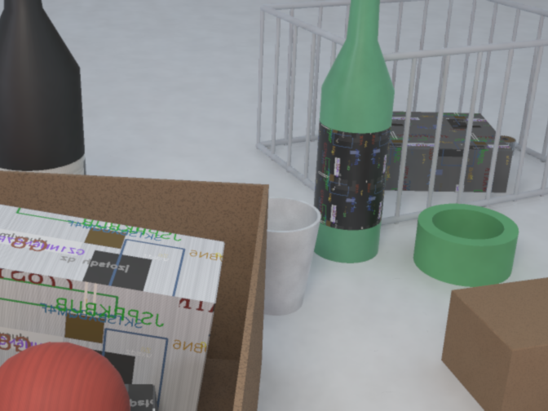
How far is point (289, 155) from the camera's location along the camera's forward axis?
3.709 ft

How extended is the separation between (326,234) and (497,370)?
29.0cm

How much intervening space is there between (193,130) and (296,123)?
6.69 inches

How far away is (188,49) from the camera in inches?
69.42

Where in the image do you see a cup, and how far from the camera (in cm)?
(289,253), 76.5 cm

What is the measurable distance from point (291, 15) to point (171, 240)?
2.332 feet

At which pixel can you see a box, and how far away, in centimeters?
[72,297], 46.9 centimeters

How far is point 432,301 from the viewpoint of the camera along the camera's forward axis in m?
0.839

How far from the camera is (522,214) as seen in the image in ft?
3.419

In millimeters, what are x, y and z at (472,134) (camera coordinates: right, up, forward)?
(270, 97, 1134)

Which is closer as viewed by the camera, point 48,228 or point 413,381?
point 48,228

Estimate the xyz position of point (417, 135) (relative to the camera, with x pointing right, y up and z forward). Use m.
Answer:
(0.193, 0.094, 1.119)

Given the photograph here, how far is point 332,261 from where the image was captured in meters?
0.908

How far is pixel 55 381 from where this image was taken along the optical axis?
390mm

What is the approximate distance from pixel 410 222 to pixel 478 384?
348mm

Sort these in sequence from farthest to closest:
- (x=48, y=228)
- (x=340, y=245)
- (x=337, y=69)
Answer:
(x=340, y=245), (x=337, y=69), (x=48, y=228)

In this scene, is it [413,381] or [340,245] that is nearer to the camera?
[413,381]

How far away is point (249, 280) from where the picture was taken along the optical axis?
69.2cm

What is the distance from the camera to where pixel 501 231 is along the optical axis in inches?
35.50
